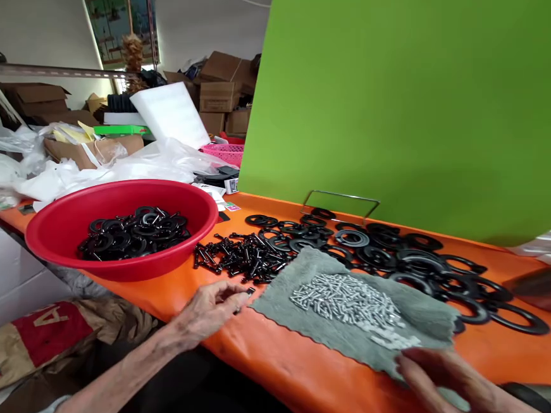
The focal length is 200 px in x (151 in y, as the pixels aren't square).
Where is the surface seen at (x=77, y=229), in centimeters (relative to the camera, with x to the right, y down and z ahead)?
(-40.9, 6.5, 30.3)

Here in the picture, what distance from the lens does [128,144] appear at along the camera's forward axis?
627 mm

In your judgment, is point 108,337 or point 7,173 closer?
point 7,173

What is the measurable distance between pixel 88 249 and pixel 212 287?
0.941ft

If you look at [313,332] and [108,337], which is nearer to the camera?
[313,332]

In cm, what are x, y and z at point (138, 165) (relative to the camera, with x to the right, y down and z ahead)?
(-43.2, -19.3, 56.2)

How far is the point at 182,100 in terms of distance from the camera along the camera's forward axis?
752mm

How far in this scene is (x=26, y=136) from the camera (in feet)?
1.373

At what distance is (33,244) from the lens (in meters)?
0.174

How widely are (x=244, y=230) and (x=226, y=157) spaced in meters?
0.508

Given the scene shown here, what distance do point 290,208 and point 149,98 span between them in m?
0.683

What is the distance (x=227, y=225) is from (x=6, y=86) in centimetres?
255.5

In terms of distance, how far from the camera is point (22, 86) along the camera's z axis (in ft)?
3.605

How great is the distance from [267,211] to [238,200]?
0.104 metres

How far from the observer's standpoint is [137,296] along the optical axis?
0.907ft

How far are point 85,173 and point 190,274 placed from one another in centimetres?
58.2

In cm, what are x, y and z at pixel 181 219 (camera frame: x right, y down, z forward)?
(-21.5, 4.0, 45.1)

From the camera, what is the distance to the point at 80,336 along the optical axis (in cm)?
36.5

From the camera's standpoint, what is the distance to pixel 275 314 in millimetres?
330

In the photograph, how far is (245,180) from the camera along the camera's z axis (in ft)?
2.163
